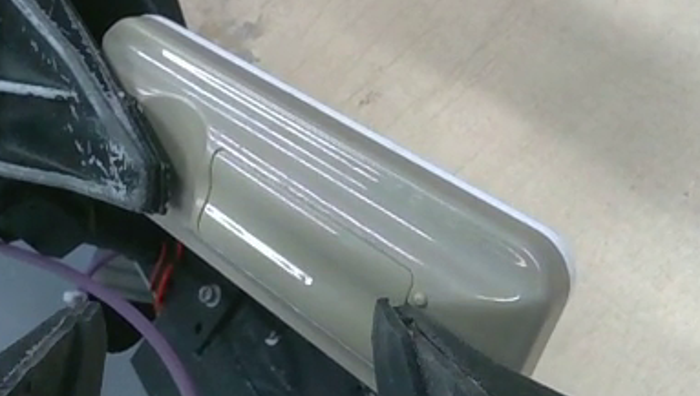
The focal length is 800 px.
Q1. Along the viewing direction, how far away is point (57, 159)? I need it in centimeters. Answer in JSON.
A1. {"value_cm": 19.6}

Q2. Point (658, 187) or point (448, 117): which one is farther away from the camera? Answer in JSON.
A2. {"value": "point (448, 117)"}

Q3. Which of point (165, 389) and point (523, 130) is at the front, depth-wise? Answer in JSON.
A3. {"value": "point (523, 130)"}

